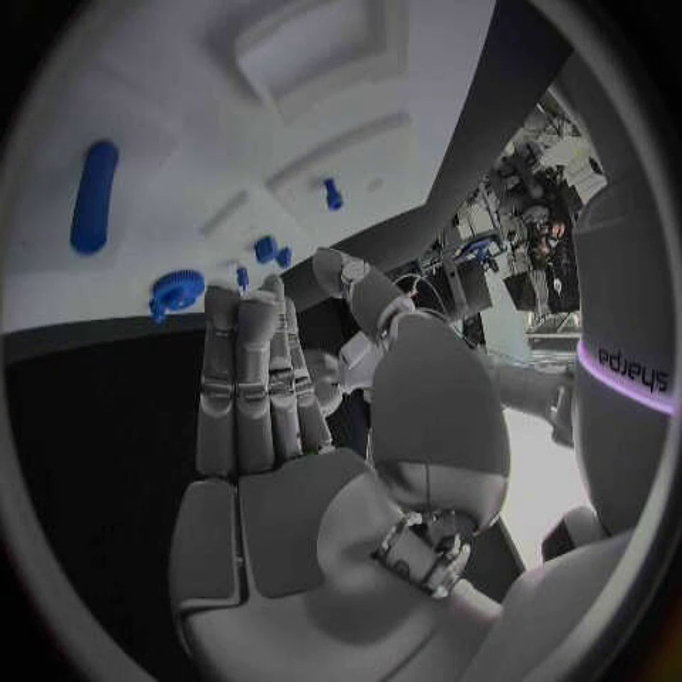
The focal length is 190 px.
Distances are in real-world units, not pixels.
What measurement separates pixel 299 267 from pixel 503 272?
3607mm

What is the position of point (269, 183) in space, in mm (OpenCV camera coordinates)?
(-50, -92, 117)

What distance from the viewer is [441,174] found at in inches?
6.94

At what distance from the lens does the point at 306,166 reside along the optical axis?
0.12 metres

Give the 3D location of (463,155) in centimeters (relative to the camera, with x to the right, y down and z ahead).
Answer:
(14.2, -16.4, 14.4)

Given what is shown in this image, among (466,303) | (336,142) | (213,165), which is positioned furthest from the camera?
(466,303)

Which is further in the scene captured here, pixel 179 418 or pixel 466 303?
pixel 466 303

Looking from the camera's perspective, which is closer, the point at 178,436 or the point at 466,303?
the point at 178,436

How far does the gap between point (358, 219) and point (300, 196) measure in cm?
10.5

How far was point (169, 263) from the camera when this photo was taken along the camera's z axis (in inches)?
5.24

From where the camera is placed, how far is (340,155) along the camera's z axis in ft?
0.38

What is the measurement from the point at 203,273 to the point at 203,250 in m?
0.04

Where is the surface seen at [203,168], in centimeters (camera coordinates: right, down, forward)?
(-7.8, -8.1, 7.8)

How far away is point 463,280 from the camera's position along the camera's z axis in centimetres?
110.3

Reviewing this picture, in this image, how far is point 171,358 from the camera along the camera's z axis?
0.53 m

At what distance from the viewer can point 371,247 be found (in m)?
0.36

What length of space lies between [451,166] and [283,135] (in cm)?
19.6

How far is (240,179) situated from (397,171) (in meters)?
0.14

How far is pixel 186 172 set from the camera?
7.3cm

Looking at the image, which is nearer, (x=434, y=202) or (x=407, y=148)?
(x=407, y=148)

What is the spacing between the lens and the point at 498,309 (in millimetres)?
2554

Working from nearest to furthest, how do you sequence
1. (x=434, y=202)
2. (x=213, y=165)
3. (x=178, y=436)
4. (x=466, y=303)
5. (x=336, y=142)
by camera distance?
(x=213, y=165) → (x=336, y=142) → (x=434, y=202) → (x=178, y=436) → (x=466, y=303)

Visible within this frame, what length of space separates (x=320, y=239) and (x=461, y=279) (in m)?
1.25
